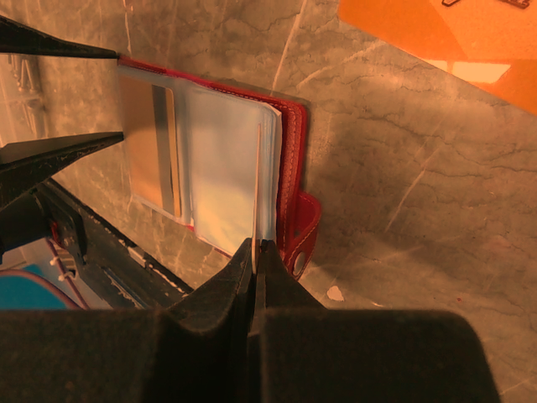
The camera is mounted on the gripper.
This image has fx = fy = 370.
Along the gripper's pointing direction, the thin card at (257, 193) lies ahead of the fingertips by 0.037 m.
